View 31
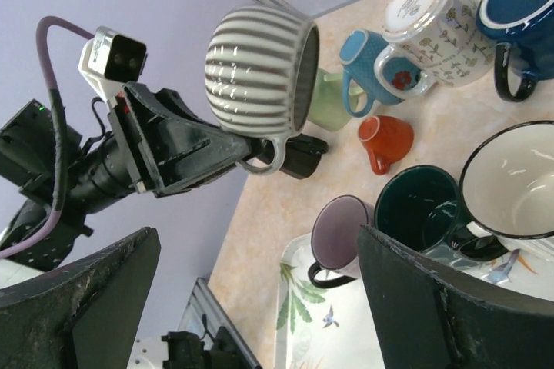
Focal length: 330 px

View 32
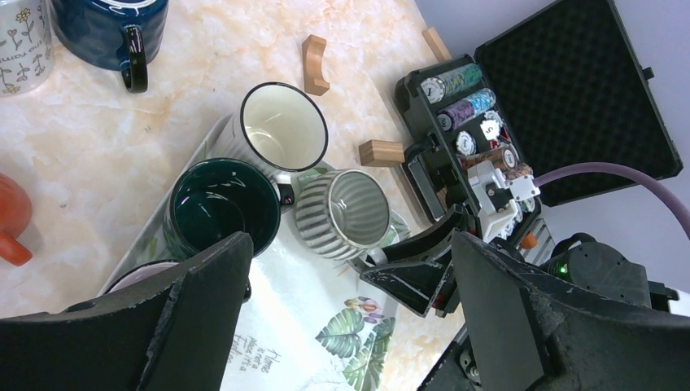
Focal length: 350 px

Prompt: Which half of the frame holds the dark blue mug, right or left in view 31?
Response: right

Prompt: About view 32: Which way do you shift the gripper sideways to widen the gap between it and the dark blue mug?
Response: right

